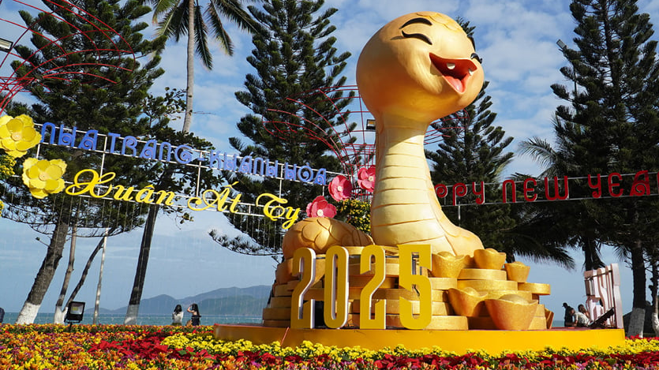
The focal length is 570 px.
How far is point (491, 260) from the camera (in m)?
5.62
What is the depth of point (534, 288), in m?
5.90
